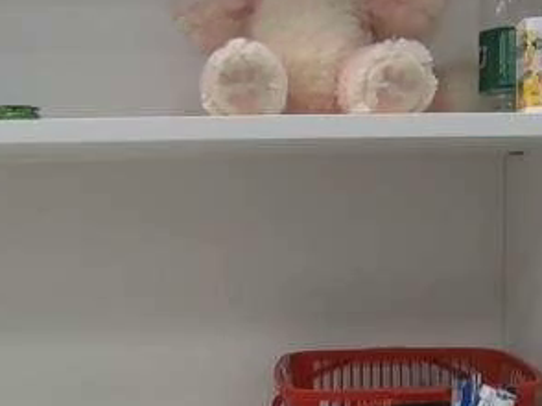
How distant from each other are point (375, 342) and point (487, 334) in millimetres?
128

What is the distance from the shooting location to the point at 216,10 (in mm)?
677

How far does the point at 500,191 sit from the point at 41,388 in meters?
0.559

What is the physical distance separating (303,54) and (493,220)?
300 millimetres

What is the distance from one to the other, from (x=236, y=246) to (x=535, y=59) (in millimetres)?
367

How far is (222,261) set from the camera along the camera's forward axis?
0.801 meters

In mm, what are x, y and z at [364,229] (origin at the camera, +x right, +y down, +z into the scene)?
(103, 31, 797)

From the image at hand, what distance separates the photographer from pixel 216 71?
1.904ft

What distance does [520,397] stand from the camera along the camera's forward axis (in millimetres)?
617

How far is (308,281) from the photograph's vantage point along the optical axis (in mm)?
799

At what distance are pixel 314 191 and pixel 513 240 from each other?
0.221m

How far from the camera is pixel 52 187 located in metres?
0.806

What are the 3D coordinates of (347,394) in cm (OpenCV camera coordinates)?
(6.6, 16.6, 61.0)

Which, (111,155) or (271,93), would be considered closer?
(271,93)

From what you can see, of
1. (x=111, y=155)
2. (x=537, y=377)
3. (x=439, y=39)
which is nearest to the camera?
(x=537, y=377)

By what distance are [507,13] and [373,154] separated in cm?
17.3

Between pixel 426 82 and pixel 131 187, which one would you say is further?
pixel 131 187

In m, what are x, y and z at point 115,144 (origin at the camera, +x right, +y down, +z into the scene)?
(-0.123, -0.044, 0.589)

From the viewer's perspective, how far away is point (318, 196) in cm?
79.8

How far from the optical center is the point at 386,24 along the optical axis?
0.681m

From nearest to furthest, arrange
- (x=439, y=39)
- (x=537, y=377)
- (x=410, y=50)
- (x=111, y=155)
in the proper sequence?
(x=410, y=50) < (x=537, y=377) < (x=111, y=155) < (x=439, y=39)

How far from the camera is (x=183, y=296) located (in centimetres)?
80.2
